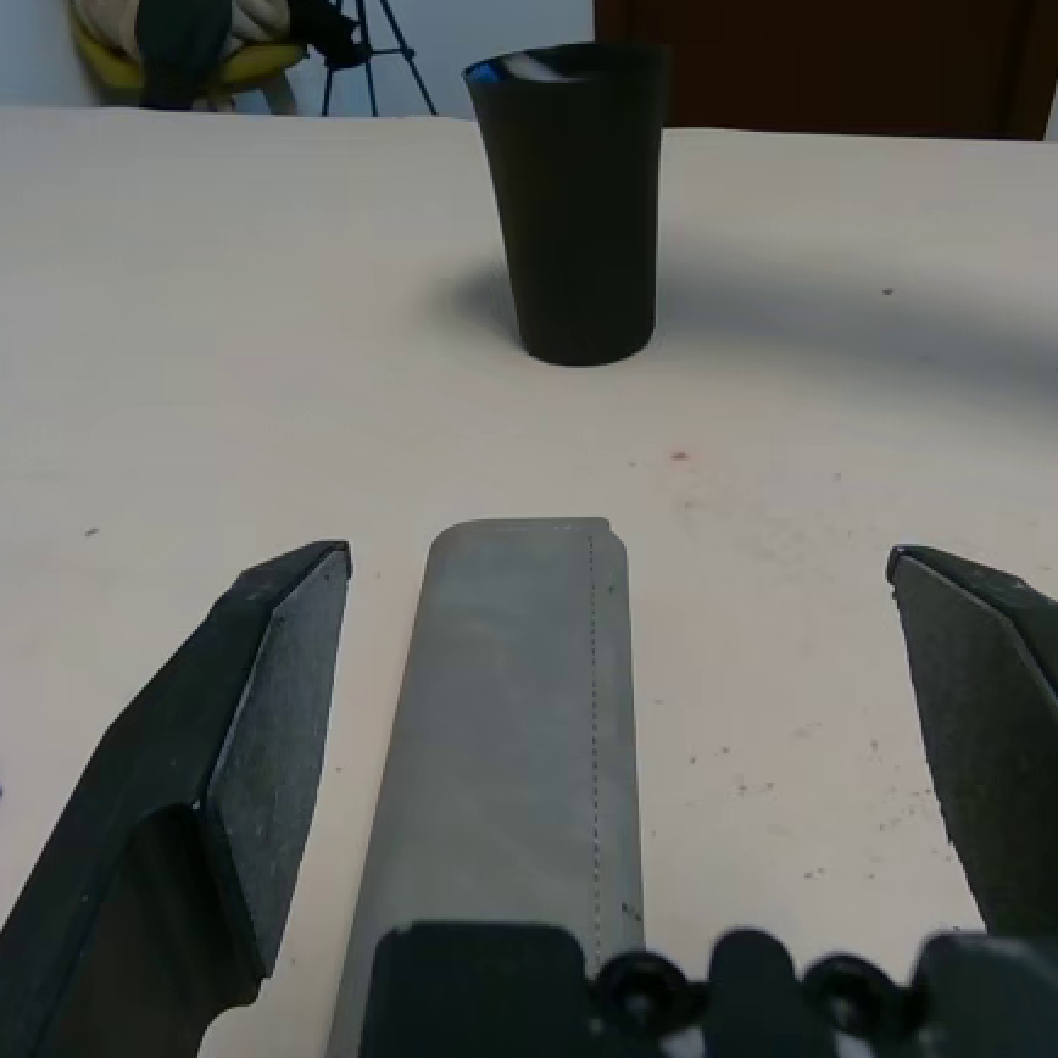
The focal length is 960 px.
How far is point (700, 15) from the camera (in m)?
1.968
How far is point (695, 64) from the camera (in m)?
2.027
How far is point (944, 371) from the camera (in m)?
0.379
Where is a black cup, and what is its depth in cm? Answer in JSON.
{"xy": [569, 113], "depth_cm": 33.4}
